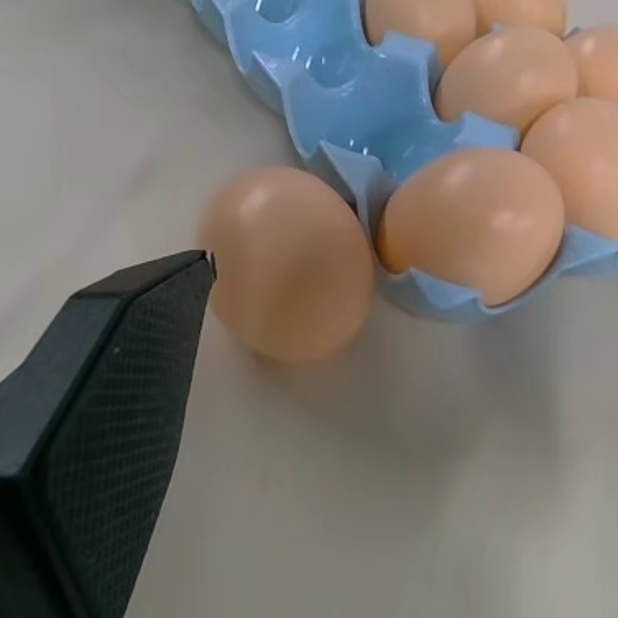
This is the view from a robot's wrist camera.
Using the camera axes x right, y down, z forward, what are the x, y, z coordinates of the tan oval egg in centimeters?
(1.6, -0.1, 14.7)
